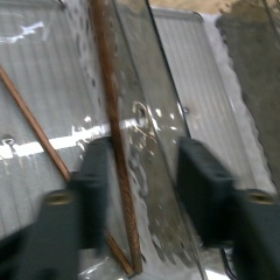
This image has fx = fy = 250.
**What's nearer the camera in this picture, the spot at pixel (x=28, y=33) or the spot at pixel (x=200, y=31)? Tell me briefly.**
The closer one is the spot at pixel (x=28, y=33).

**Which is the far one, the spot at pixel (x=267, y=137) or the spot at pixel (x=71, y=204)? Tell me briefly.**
Farther: the spot at pixel (x=267, y=137)

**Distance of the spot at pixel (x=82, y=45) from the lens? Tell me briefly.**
The camera is 21.8 cm from the spot at pixel (x=82, y=45).

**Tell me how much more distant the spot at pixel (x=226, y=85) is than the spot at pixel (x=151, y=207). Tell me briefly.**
14.1 cm behind.

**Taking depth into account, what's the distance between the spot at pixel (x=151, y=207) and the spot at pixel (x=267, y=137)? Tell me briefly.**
Roughly 17.7 cm.

